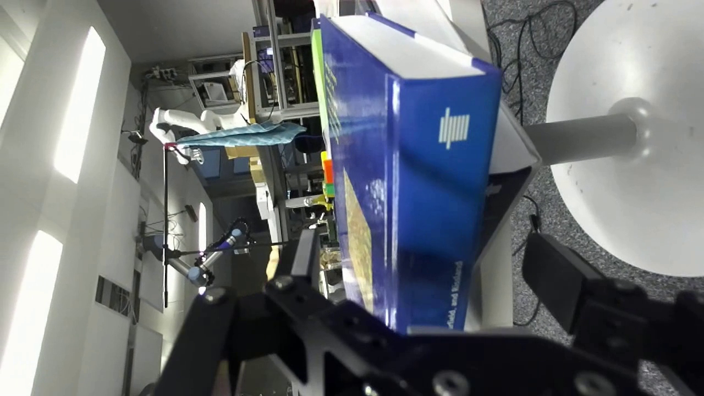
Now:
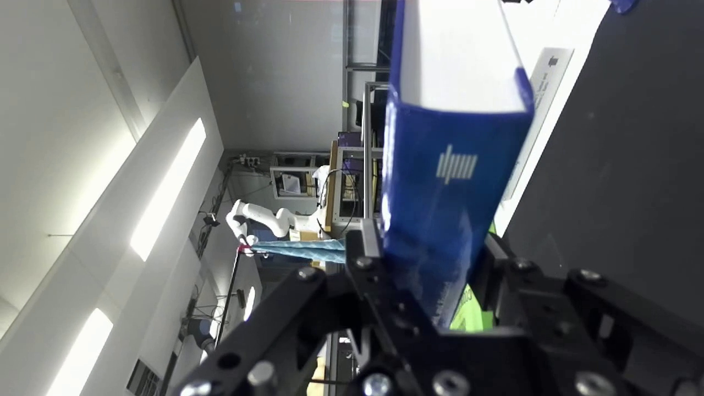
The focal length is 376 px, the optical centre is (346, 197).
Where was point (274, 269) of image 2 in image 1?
[220, 186]
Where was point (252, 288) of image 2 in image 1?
[201, 204]
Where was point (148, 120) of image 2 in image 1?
[30, 34]
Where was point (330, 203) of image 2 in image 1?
[250, 96]
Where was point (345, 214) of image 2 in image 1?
[267, 105]
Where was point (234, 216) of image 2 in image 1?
[157, 125]
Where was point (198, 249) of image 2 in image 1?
[133, 172]
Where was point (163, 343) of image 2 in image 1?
[121, 261]
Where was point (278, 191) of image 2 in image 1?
[203, 102]
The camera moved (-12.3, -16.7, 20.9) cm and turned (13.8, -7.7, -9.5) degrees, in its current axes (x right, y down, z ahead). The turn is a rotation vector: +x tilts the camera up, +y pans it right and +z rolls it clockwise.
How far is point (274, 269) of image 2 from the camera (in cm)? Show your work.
In image 1: (220, 186)
Lens distortion: small
Without the rotation = (220, 186) rotated by (-13.8, 7.7, 9.5) degrees = (269, 260)
Shift in y = 260 − 269 = -9 px, too small to triangulate
Estimated depth ≈ 569.4 cm
